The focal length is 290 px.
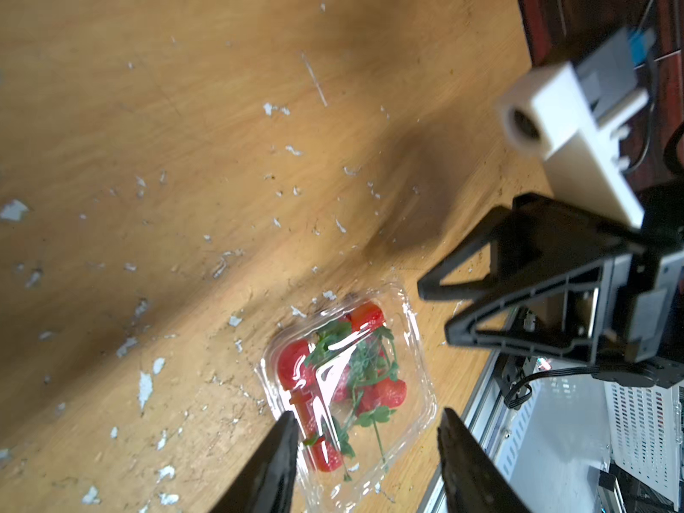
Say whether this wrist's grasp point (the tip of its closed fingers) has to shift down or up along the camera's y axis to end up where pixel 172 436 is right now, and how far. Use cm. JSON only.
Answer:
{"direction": "down", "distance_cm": 3.1}

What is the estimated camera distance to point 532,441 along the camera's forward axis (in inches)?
14.82

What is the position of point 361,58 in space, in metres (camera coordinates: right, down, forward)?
(0.015, -0.140, 0.217)

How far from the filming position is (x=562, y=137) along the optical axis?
121 millimetres

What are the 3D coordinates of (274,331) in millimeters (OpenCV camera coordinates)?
(-40, 42, 175)

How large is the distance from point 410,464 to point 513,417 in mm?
181

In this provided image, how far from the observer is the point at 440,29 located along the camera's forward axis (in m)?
0.28

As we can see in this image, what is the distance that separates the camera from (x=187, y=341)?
148 mm

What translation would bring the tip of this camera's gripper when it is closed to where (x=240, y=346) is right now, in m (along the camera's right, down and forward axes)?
(-0.062, -0.004, 0.068)

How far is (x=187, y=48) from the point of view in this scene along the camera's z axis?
0.489 ft

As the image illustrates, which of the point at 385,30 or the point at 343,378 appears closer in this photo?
the point at 343,378

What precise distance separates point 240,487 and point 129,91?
0.509 feet

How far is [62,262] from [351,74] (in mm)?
196

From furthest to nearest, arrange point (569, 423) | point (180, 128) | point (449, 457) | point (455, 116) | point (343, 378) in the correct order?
1. point (569, 423)
2. point (455, 116)
3. point (343, 378)
4. point (180, 128)
5. point (449, 457)

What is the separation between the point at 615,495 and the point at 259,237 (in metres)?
0.82

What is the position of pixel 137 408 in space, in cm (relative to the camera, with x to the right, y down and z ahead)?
(-9.3, 6.5, 13.6)

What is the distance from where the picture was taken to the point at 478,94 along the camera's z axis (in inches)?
12.80

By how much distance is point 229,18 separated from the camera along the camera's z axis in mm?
161

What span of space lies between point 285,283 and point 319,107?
11.2cm

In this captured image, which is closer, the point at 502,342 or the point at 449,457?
the point at 449,457

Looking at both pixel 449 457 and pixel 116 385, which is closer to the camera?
pixel 449 457

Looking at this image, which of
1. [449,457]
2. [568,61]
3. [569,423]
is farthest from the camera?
[569,423]

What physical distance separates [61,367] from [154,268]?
0.157 feet

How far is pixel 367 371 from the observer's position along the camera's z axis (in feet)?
0.66

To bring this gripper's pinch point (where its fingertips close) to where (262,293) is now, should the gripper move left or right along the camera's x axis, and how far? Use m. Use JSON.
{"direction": "left", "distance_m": 0.051}

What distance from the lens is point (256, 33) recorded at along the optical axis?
170 millimetres

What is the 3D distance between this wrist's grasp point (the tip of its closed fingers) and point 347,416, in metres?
0.11
